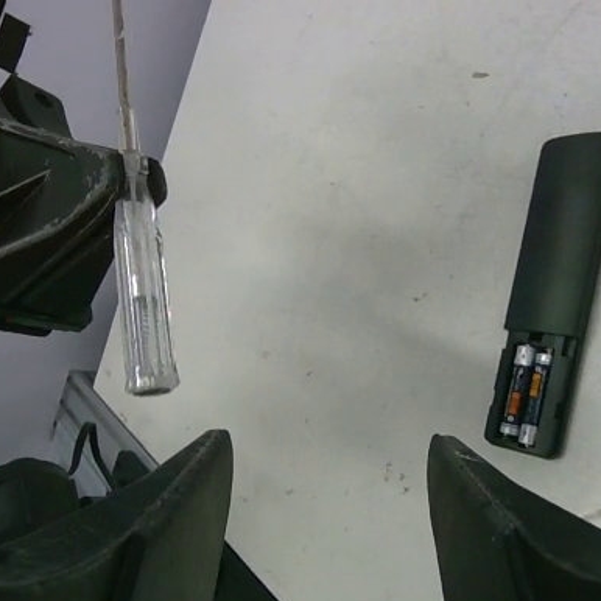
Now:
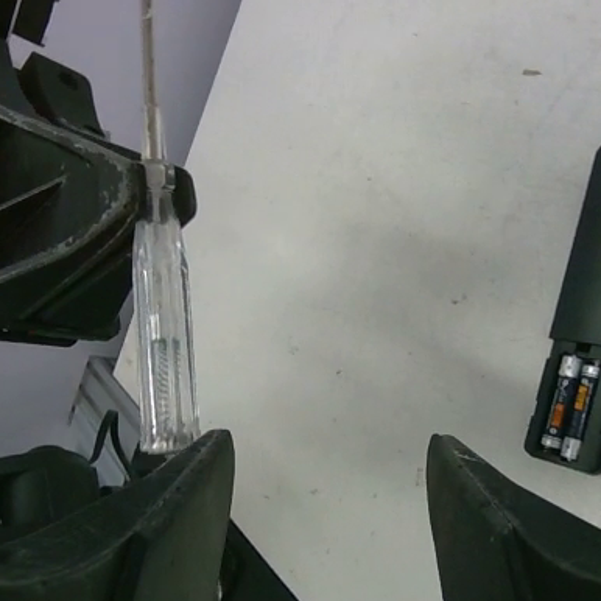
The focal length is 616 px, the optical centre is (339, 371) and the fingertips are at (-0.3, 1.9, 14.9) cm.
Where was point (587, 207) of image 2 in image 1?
[535, 201]
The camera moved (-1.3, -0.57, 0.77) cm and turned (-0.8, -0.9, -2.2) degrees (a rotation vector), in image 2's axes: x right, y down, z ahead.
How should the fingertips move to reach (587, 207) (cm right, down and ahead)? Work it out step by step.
Match in image 1: (535, 201)
Lens distortion: small
With the camera's turn undone = (535, 201) rotated by (0.8, 0.9, 2.2) degrees = (553, 199)
Parallax in x = 553 - 587 = -34 px
Pixels from centre = 553 - 339 = 214 px
Depth = (focal length * move right - pixels from centre * move ahead) / parallax = (616 * (-1.3) - 214 * 0.77) / (-34) = (-800.8 - 164.78) / (-34) = -965.58 / (-34) = 28.4 cm
Right of the camera ~ 11.6 cm
Down from the camera ~ -7.6 cm
From the fingertips = (right, down, depth) - fingertips = (11.6, -7.6, 28.4) - (-0.3, 1.9, 14.9) = (11.9, -9.5, 13.5) cm
If I closed now, would that point be between the fingertips? no
